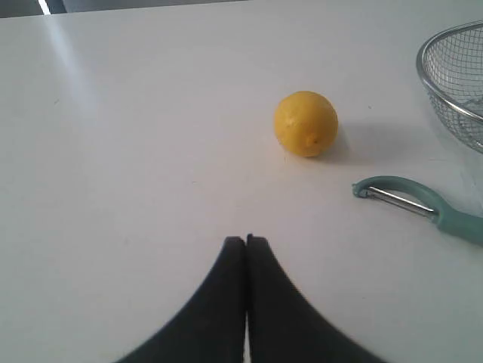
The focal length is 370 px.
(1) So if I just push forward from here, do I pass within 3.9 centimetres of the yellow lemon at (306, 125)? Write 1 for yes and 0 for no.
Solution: 0
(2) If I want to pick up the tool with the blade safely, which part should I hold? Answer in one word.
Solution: Handle
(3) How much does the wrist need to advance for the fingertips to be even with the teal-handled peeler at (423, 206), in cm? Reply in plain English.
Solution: The axial distance from the jaws to the teal-handled peeler at (423, 206) is 14.2 centimetres.
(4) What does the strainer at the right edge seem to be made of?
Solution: Metal wire mesh
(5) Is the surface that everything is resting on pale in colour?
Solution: Yes, it is a whitish surface.
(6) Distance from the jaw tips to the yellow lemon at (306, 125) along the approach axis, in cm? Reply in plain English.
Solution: Measured along the approach axis, the fingertips are short of the yellow lemon at (306, 125) by 18.2 centimetres.
